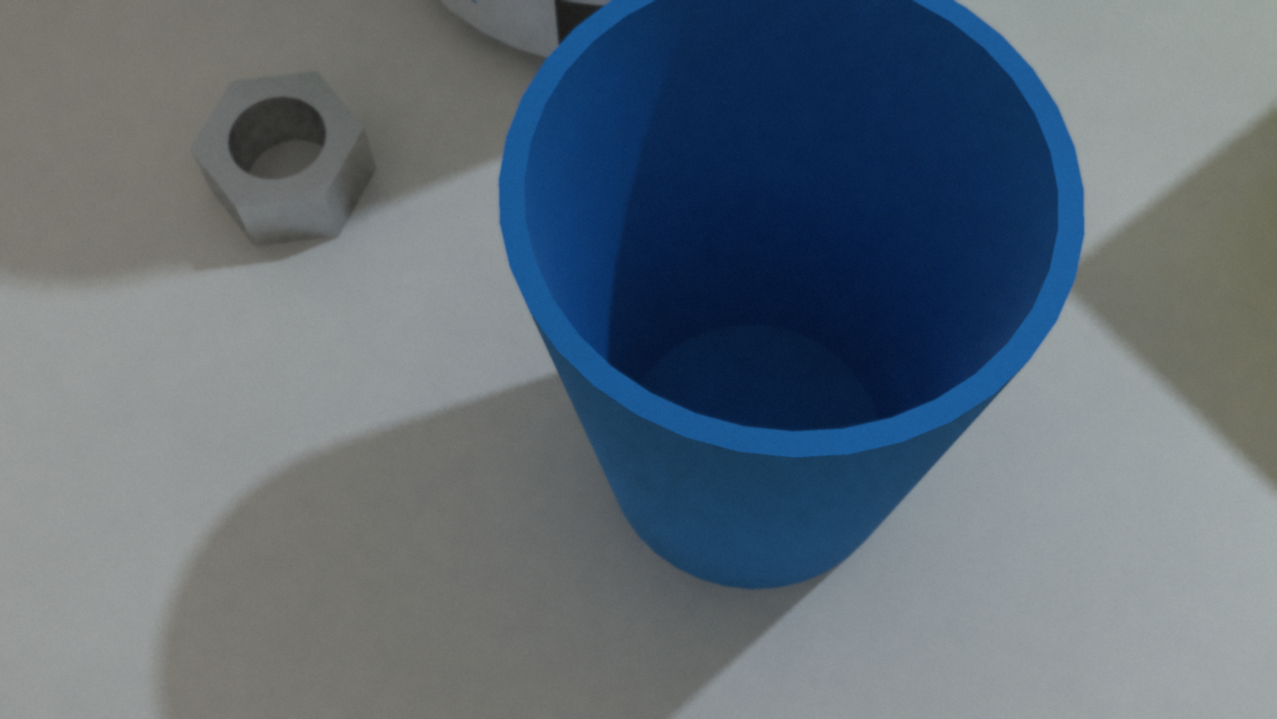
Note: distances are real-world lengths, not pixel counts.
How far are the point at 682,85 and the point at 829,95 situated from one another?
0.067 ft

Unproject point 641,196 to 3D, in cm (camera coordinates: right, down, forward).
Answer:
(0.0, -2.3, 22.1)

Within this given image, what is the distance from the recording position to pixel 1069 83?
28.5 cm

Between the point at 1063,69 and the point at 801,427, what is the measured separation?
8.9cm

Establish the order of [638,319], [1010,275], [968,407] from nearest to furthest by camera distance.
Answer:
1. [968,407]
2. [1010,275]
3. [638,319]

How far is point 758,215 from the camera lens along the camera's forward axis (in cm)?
23.5

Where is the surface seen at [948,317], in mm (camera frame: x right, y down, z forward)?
(43, -6, 219)

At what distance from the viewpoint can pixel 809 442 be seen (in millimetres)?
167

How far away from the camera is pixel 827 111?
21.4 cm

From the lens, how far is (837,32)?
20.1 cm

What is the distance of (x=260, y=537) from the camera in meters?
0.250

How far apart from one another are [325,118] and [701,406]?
8.2cm

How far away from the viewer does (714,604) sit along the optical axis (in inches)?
9.61

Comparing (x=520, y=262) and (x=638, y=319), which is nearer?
(x=520, y=262)

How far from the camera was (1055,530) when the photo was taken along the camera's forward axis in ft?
0.816

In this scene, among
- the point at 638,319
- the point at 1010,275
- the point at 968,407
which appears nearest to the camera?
the point at 968,407

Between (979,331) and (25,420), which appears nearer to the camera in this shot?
(979,331)

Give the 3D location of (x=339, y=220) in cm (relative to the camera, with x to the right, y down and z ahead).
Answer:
(-5.2, -2.4, 27.0)

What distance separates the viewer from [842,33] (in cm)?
20.1

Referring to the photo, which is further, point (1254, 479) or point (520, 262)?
point (1254, 479)

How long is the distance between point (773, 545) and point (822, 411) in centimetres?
4.6

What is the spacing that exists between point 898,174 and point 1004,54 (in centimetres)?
3.1

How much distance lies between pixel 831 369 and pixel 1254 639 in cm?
7.7
